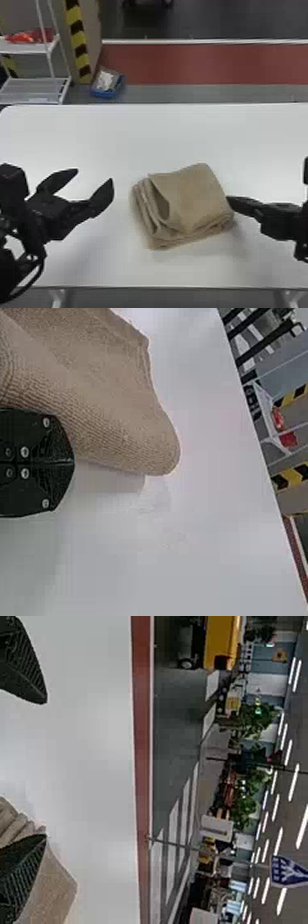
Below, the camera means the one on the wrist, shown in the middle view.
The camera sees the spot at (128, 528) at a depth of 255 mm.
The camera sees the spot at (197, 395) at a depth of 473 mm.
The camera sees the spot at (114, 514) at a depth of 251 mm.
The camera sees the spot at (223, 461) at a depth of 435 mm.
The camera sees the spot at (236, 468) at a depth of 452 mm.
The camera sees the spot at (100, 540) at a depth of 229 mm.
